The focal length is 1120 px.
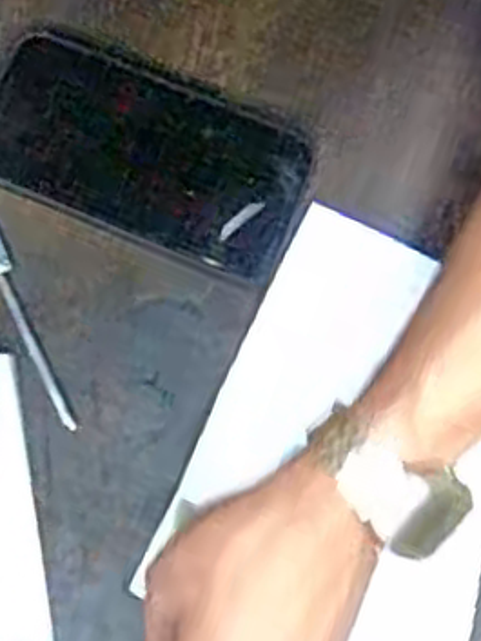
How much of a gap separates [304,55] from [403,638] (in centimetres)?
27.3

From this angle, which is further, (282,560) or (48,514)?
(48,514)

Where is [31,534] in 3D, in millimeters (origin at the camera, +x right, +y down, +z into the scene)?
(-96, 98, 528)

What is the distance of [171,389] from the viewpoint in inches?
21.48

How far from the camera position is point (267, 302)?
549mm

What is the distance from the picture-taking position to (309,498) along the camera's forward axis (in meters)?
0.40

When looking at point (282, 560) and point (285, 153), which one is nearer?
point (282, 560)

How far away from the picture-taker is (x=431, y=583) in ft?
1.74

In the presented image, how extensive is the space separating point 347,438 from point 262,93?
0.716ft

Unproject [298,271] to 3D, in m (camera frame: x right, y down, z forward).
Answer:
(0.028, -0.024, 0.548)

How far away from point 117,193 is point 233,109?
7.2 centimetres

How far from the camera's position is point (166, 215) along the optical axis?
0.56 m

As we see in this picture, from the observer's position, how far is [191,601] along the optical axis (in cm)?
42.0

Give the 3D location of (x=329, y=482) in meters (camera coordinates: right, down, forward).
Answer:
(0.030, 0.054, 0.399)

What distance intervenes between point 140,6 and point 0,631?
0.983 ft

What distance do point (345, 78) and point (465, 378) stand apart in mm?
215

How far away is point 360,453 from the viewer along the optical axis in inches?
15.52

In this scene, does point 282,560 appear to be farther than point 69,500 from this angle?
No

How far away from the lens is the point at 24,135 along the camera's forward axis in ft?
1.76

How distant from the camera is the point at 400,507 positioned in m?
0.39

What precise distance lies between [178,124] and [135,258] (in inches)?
2.78
